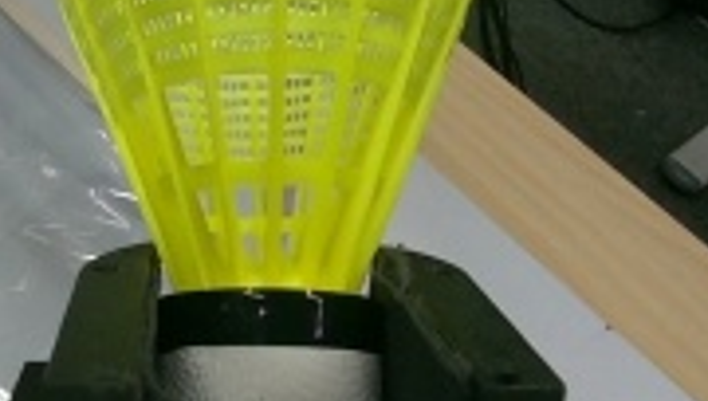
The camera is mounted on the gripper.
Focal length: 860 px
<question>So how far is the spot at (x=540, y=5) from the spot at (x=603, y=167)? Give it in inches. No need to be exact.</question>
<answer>roughly 45 inches</answer>
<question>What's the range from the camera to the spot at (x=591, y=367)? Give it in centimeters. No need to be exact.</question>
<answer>Looks like 35 centimeters.</answer>
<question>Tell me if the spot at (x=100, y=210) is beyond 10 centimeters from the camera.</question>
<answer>yes</answer>
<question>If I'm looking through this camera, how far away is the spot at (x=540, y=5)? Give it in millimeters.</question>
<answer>Close to 1541 millimeters.</answer>
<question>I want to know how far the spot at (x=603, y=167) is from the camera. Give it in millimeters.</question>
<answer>Its depth is about 451 millimeters.</answer>
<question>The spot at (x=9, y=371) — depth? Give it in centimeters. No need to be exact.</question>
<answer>It's 27 centimeters away.</answer>
